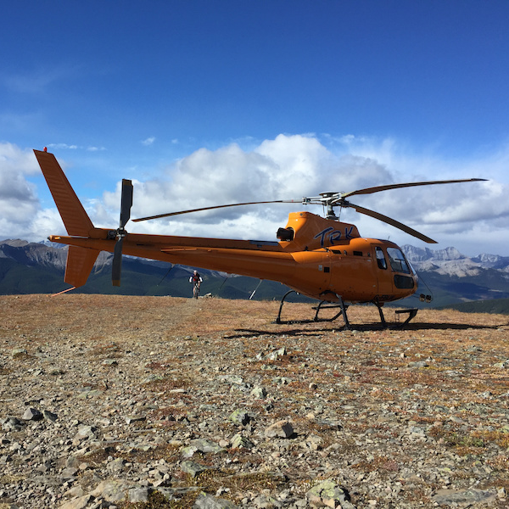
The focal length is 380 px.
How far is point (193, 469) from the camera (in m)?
5.500
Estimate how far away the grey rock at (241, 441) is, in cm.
624.2
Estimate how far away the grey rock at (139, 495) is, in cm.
479.1
